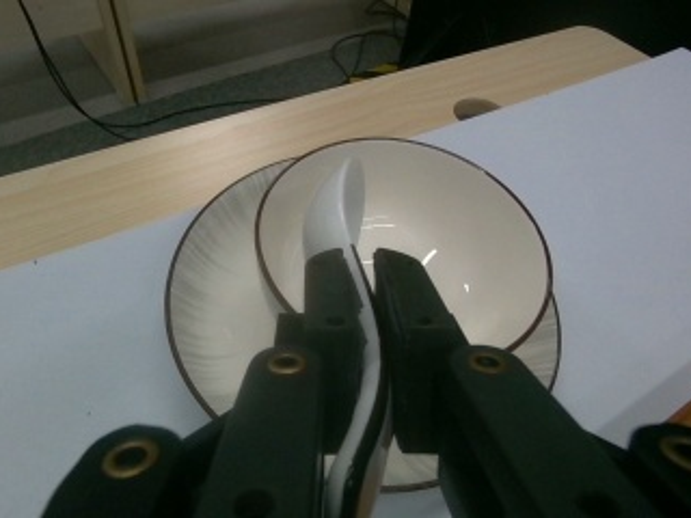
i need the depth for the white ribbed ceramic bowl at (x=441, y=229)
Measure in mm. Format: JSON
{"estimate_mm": 226}
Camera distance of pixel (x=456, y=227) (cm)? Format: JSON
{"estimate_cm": 22.3}
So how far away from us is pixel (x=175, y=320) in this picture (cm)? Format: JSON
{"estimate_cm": 19.6}
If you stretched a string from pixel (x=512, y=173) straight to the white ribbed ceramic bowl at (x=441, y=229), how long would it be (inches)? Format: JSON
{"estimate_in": 5.4}
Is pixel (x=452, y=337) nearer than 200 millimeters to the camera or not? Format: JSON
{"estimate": true}
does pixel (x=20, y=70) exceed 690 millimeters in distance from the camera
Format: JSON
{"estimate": true}
